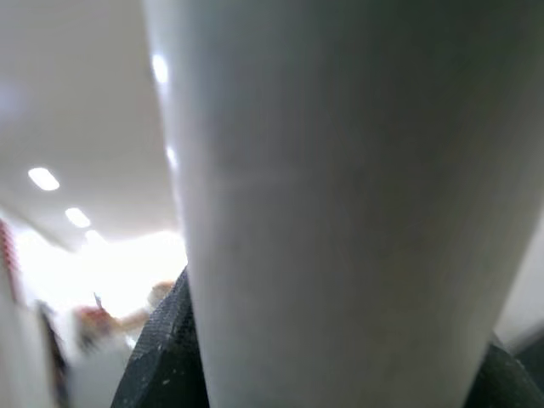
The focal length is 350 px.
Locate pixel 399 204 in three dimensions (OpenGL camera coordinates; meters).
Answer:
(0.020, 0.000, -0.054)

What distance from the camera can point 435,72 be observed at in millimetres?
48

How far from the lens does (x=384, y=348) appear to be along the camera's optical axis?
0.216ft

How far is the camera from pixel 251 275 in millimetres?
65

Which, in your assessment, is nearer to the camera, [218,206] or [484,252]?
[218,206]

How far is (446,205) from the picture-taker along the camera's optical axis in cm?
5.7

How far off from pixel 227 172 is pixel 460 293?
0.048 m

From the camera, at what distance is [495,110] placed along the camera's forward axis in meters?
0.055

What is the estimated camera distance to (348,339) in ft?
0.212

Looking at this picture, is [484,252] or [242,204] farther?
[484,252]

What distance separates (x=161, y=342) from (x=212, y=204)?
2.9 centimetres

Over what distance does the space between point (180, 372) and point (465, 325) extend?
55 millimetres

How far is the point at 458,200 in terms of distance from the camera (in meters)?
0.058

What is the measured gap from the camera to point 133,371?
2.47 inches

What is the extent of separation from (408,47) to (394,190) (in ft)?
0.067

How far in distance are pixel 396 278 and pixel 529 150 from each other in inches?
1.52

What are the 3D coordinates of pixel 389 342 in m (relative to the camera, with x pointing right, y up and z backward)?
(0.022, -0.027, -0.065)

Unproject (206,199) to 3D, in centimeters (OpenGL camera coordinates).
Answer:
(-1.2, 0.0, -6.5)

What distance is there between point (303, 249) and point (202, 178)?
0.074 feet

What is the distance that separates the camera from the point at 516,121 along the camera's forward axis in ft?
0.198

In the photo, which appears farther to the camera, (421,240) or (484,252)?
(484,252)
